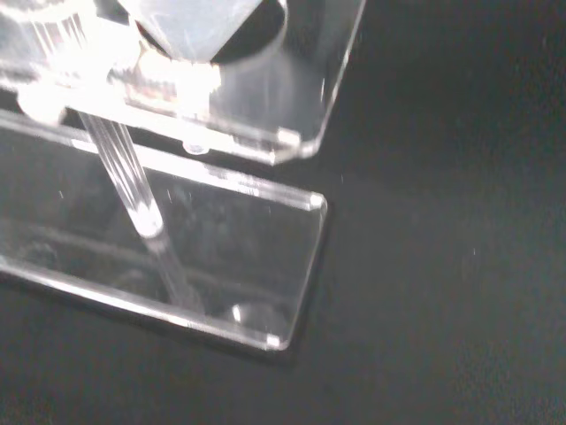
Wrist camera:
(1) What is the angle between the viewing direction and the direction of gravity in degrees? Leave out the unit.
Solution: 27
